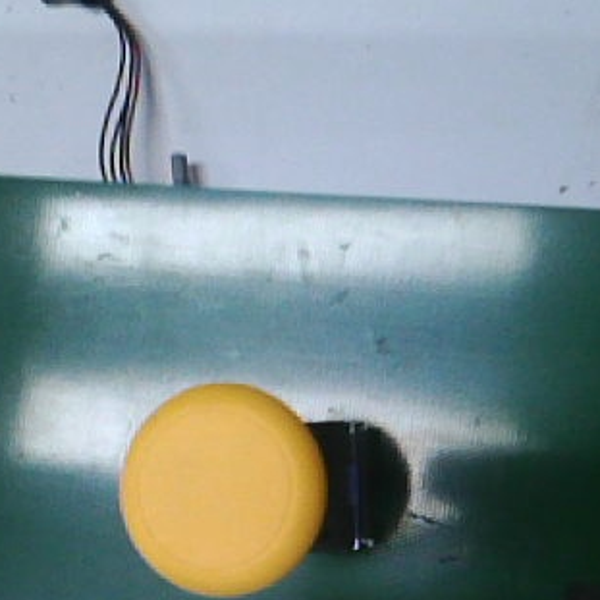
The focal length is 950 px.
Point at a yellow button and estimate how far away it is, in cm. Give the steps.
Position in the image: (222, 477)
Edges: (224, 384), (224, 595)
Apparent size = 595 - 384 = 211 px
Physical size ≈ 3.0 cm
Depth = focal length * physical size / apparent size = 950 * 3.0 / 211 = 13.5 cm
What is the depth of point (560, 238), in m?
0.223
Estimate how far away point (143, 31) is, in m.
0.332
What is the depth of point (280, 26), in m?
0.320
